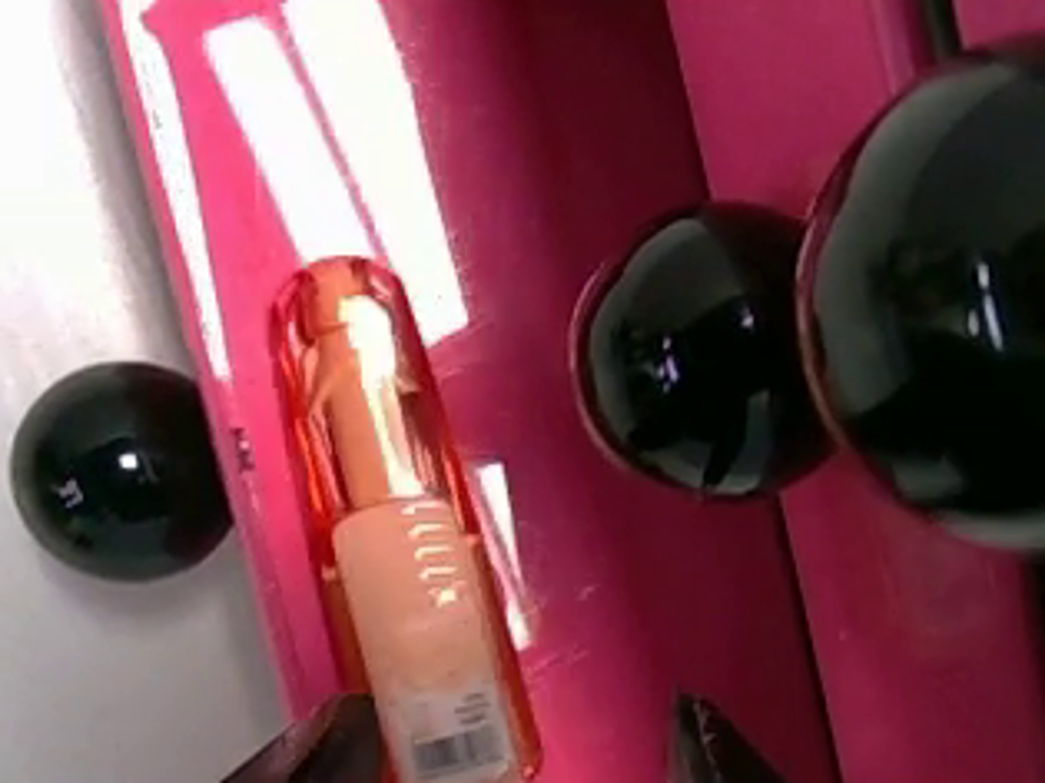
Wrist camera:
What's the black knob @ column 121, row 492's width in cm? Return JSON.
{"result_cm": 2.7}
